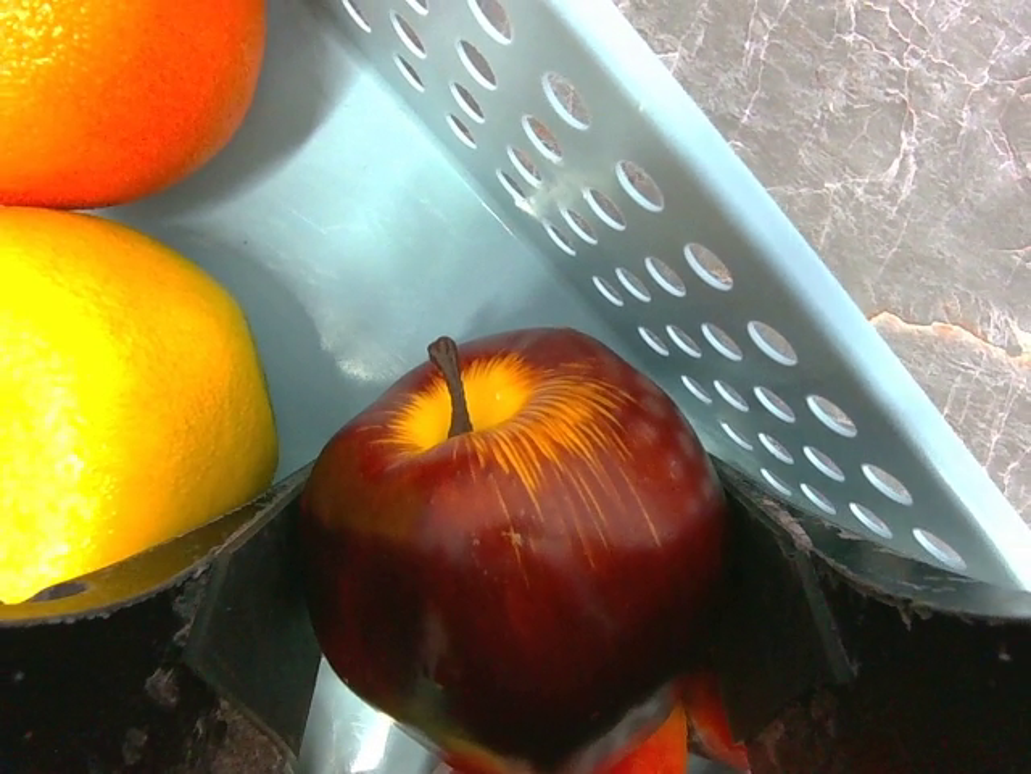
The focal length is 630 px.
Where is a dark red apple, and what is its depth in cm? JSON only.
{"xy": [516, 565], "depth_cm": 8.2}
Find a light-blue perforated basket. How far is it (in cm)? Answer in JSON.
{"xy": [725, 323], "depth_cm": 10.5}
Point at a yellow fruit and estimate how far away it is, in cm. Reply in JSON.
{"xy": [113, 402], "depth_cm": 9.2}
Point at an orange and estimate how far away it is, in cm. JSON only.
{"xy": [113, 79], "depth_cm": 9.2}
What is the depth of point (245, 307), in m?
0.14
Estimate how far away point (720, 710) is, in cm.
11.2
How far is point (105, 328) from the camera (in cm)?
9.3
